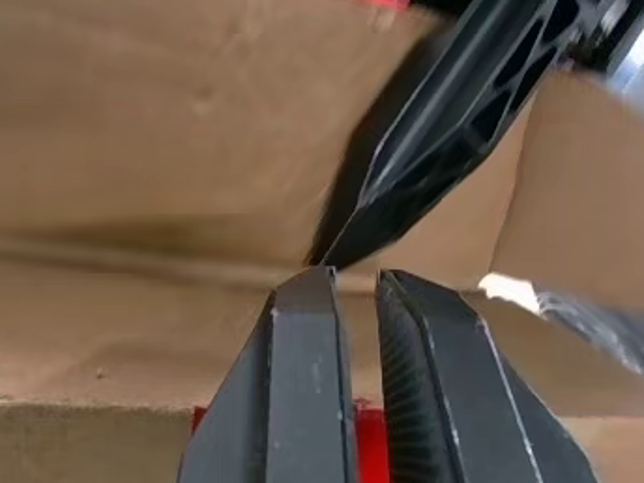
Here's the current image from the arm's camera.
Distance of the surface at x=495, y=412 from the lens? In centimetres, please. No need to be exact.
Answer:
7
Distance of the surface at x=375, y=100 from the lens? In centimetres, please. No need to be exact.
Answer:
15
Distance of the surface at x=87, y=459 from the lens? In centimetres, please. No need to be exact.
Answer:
9
